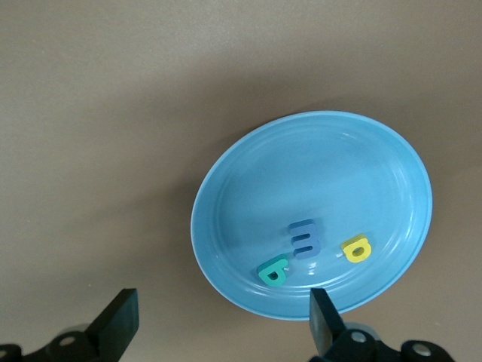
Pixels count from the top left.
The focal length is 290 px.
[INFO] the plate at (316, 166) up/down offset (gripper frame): up 70 millimetres
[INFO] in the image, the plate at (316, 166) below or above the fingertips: above
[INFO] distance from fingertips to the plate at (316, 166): 127 millimetres
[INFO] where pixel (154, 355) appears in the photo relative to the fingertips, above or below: below
